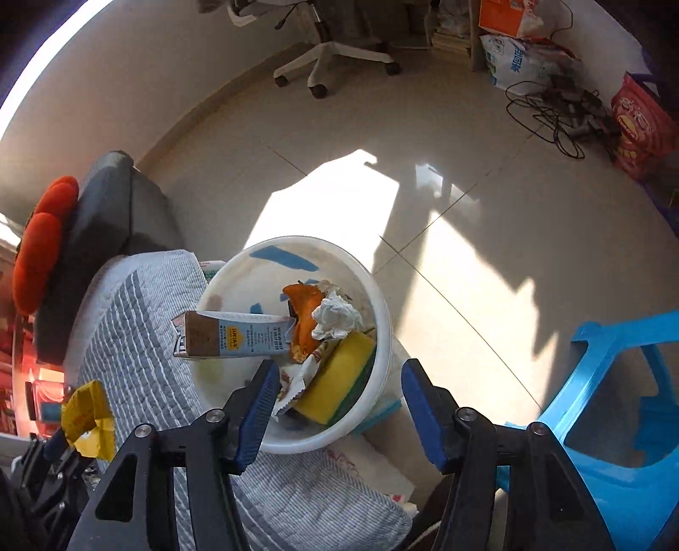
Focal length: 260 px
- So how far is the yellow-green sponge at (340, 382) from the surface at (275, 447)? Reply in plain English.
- ~78 millimeters
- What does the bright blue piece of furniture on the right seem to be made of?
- It seems to be made of molded plastic.
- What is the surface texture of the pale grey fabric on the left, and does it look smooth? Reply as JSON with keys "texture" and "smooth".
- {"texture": "quilted ridges", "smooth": false}
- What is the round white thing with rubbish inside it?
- A bucket used for rubbish
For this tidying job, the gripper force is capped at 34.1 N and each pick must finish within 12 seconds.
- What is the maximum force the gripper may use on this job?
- The gripper force is capped at 34.1 N.
